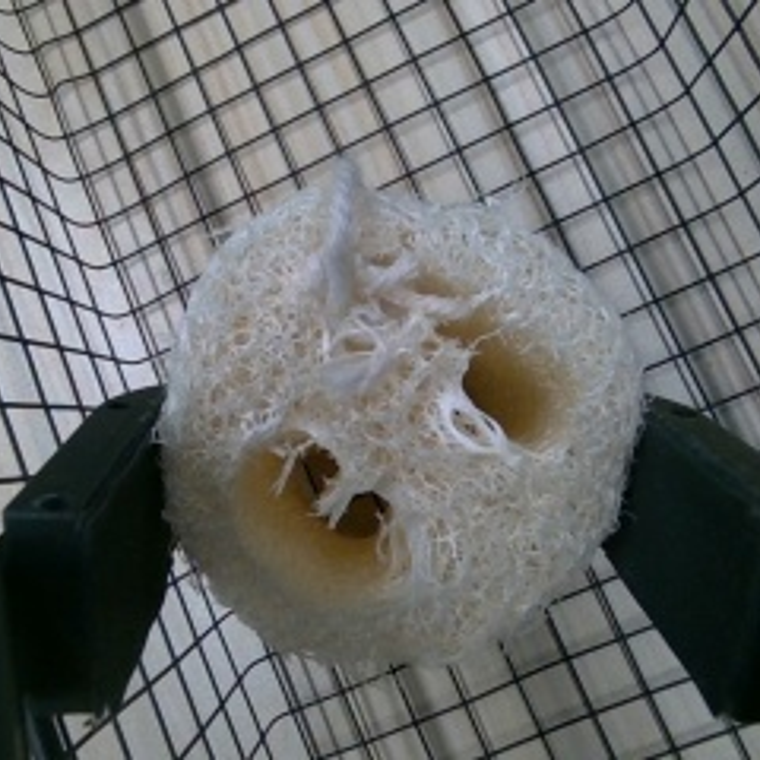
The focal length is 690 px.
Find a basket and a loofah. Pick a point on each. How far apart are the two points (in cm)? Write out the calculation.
Basket: pixel (736, 147), depth ≈ 15.6 cm
Loofah: pixel (400, 422), depth ≈ 7.1 cm
Difference in the image plane ≈ 10.4 cm
Depth difference = 15.6 − 7.1 = 8.5 cm
Total distance = √(difference in the image plane² + depth difference²) = √(10.4² + 8.5²) = 13.4 cm
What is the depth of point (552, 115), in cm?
16.4
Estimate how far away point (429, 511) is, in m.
0.072
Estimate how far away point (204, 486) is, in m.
0.075
